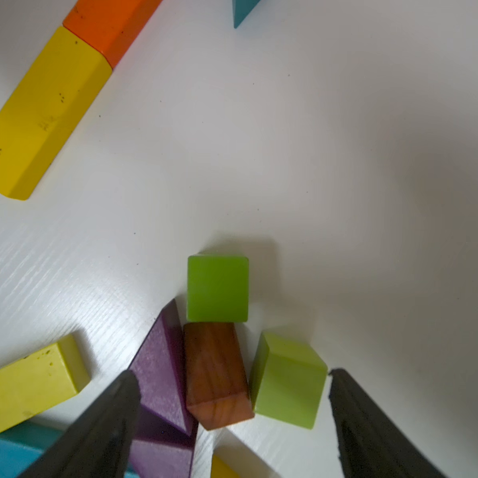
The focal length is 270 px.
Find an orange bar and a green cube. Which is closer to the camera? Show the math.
Orange bar: at (108, 22), depth ~ 15.7 cm
Green cube: at (217, 274), depth ~ 13.2 cm
Depths: 13.2 < 15.7
Closer: green cube
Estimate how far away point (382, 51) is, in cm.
17.3
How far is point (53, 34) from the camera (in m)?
0.17
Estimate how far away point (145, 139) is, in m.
0.16
